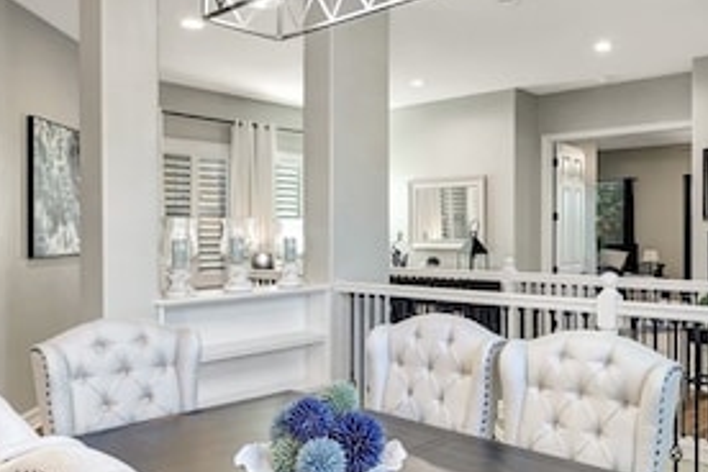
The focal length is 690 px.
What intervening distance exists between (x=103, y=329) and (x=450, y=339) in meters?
1.23

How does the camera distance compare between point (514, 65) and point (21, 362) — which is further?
point (514, 65)

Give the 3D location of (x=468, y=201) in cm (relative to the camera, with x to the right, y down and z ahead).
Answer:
(130, -38, 750)

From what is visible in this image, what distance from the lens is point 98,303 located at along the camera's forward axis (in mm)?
3273

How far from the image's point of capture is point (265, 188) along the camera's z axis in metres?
7.90

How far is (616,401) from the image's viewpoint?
1.97m

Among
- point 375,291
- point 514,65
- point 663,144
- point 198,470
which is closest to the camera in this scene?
point 198,470

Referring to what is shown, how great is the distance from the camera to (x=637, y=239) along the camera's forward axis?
1067 centimetres

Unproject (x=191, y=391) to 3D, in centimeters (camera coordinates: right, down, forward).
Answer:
(-58, 57, 264)

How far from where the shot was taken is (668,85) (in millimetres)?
6482

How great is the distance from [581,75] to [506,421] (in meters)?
4.97

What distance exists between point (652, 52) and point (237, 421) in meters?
4.82

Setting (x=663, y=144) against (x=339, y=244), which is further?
(x=663, y=144)

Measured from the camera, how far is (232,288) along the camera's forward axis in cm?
374

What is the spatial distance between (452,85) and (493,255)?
1.82 m

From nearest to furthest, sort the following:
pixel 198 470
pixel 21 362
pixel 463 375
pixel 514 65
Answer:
1. pixel 198 470
2. pixel 463 375
3. pixel 21 362
4. pixel 514 65

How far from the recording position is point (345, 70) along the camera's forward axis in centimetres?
402

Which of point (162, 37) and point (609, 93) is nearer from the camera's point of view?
point (162, 37)

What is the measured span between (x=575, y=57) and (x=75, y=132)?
4.08m

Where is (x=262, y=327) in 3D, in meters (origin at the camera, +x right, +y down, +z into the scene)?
(-0.46, 0.49, 3.79)

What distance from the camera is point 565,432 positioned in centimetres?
206

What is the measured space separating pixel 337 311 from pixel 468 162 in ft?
13.1

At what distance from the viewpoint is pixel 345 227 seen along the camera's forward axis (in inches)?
159
